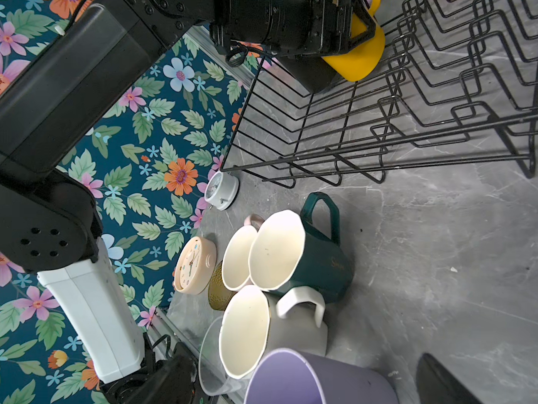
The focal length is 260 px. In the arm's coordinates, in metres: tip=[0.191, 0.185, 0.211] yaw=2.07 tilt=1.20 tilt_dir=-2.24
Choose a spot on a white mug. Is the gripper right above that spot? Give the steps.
White mug: pixel (298, 335)
Spot straight below the gripper: (467, 380)
Offset right in the picture ≈ -0.127 m
Offset up in the picture ≈ 0.040 m
Picture right, in the arm's axes = (cos(yaw), sin(yaw)) = (cos(2.07), sin(2.07)) = (-0.479, 0.878)
Picture up, in the arm's axes = (-sin(yaw), cos(yaw)) = (-0.878, -0.479)
Move = offset right × picture right + offset up × picture up = -0.127 × (-0.479, 0.878) + 0.040 × (-0.878, -0.479) = (0.026, -0.131) m
Target = tip + move = (0.191, 0.185) + (0.026, -0.131) = (0.217, 0.054) m
Distance to move = √(0.026² + (-0.131)²) = 0.134 m
Lined up (within 0.02 m)? 0.134 ≥ 0.02, so no
